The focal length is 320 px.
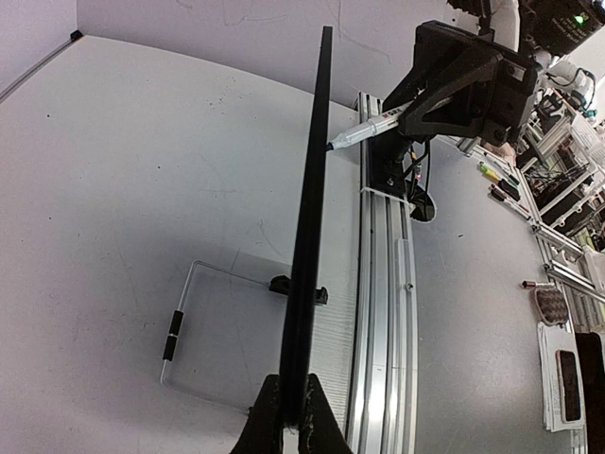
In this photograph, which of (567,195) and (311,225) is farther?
(567,195)

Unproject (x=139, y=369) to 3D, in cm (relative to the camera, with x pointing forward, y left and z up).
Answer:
(28.8, 16.3, -15.6)

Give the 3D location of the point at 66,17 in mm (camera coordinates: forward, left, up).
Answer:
(541, 560, 500)

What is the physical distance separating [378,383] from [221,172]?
36.4cm

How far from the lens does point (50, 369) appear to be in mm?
249

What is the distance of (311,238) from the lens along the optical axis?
76 mm

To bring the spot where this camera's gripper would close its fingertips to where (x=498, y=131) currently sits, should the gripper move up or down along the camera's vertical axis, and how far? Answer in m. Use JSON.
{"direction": "up", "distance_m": 0.117}

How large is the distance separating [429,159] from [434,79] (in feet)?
1.740

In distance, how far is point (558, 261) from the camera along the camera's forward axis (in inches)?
25.34

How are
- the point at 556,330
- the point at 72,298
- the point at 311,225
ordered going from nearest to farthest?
the point at 311,225, the point at 72,298, the point at 556,330

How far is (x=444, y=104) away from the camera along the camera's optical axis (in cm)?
19.6

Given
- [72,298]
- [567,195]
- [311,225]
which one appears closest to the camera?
[311,225]

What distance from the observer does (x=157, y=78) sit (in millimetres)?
559

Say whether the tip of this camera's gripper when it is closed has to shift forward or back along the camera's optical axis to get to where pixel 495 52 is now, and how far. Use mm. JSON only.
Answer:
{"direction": "forward", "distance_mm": 67}

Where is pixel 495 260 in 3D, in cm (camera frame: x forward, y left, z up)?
(55.6, -40.4, -7.9)

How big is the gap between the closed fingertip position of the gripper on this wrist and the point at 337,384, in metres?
0.291

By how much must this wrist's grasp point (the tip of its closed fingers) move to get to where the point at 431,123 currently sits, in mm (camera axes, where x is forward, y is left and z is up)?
(90, -86, 113)

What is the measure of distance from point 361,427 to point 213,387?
0.177 metres

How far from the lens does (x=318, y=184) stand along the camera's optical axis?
0.283 ft

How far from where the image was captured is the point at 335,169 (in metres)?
0.553

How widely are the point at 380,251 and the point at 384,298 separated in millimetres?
77

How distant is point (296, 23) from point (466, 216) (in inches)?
21.13

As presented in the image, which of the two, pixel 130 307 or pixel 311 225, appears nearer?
pixel 311 225

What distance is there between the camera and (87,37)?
1.922 ft

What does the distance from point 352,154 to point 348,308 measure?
30.7 centimetres

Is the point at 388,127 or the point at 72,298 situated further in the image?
the point at 72,298

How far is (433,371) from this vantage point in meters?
0.384
